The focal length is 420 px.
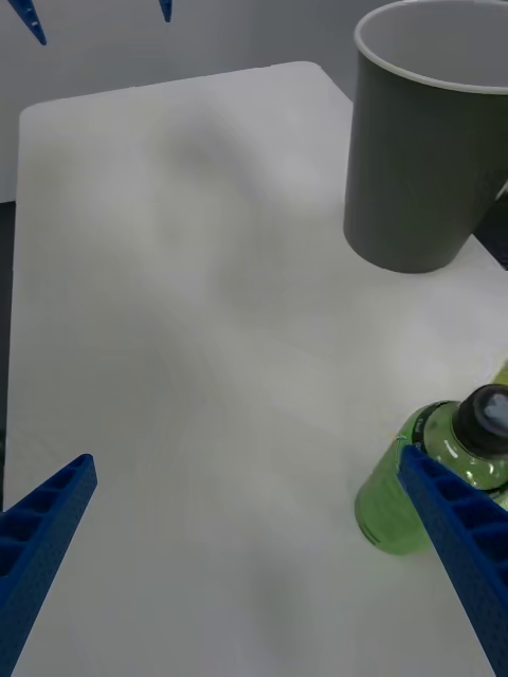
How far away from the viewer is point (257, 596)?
1.057 ft

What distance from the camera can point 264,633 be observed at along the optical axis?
0.308m

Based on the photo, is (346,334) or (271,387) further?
(346,334)

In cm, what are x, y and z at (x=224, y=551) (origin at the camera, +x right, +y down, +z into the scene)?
(-2.0, 17.3, 34.1)

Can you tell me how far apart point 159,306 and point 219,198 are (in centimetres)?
21.8

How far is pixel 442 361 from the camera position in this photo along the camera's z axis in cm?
44.6

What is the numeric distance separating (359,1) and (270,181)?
149.4cm

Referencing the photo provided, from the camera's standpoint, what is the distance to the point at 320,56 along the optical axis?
1.717 metres

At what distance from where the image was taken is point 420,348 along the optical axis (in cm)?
45.6

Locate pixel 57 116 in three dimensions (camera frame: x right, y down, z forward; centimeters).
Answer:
(-35.0, -41.2, 75.1)

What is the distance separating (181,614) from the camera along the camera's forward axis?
31.4 centimetres

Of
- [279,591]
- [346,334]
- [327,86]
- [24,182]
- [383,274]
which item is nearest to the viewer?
[279,591]

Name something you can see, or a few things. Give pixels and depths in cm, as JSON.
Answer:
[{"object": "bottle", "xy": [389, 510], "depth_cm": 27.3}]

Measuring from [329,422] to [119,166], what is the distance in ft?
1.729

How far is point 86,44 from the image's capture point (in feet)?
4.640

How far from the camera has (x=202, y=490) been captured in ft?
1.212

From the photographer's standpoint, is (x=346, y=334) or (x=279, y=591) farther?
(x=346, y=334)

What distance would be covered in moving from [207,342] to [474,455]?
31.1 cm
